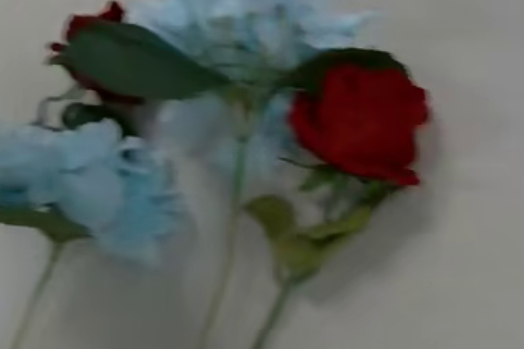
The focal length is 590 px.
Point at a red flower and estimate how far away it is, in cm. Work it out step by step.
Position in the image: (374, 121)
Endpoints: (296, 99), (419, 125)
Span in the image = √((419 − 296)² + (125 − 99)²) = 126 px
Real span ≈ 7.7 cm
Depth = focal length × real span ÷ span in the image = 590 × 7.7 ÷ 126 = 36.1 cm
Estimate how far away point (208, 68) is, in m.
0.371
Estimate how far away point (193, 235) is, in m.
0.451
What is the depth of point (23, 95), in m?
0.618
